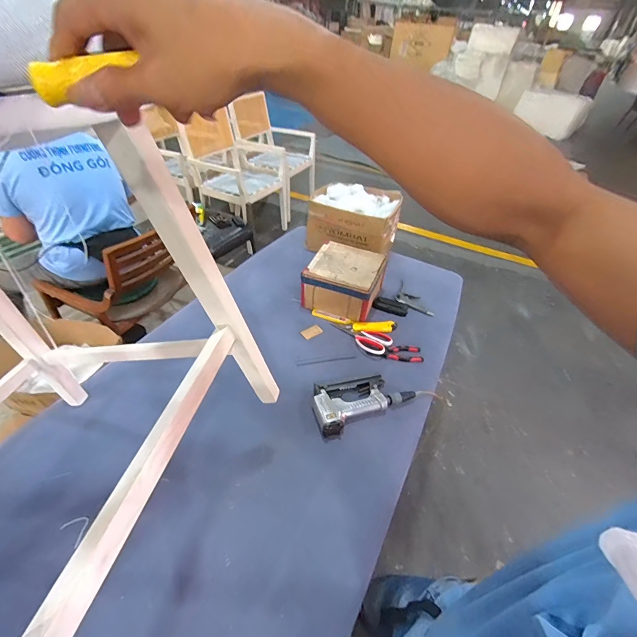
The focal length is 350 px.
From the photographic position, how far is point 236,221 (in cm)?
219.0

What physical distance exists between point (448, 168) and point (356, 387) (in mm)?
699

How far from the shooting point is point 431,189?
0.260 metres

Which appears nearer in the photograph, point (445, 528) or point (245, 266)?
point (245, 266)

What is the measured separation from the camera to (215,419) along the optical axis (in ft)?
2.570

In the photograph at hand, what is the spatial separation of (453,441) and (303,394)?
1144 mm

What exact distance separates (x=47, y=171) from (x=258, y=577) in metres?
1.512

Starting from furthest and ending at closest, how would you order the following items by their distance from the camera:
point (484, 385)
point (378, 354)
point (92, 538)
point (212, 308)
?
point (484, 385) > point (378, 354) > point (212, 308) > point (92, 538)

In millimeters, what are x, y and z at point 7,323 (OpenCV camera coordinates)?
(-590, 10, 657)

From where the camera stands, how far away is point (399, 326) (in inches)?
42.06

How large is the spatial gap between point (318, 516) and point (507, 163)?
2.233 ft

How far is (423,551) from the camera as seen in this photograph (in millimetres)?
1313

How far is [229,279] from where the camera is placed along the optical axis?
1.148 m

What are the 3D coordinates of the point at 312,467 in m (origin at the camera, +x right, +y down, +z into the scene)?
(-0.013, 0.324, 0.746)

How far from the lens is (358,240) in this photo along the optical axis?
4.131ft

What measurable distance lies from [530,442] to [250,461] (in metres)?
1.549

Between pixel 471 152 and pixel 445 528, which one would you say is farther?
pixel 445 528

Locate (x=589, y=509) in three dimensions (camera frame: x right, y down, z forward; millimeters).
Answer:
(1150, 813, 1463)

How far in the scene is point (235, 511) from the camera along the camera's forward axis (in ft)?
2.163

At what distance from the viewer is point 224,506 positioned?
26.14 inches

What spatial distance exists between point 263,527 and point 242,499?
67mm

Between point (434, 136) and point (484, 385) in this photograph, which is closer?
point (434, 136)

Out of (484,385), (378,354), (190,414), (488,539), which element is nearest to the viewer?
(190,414)
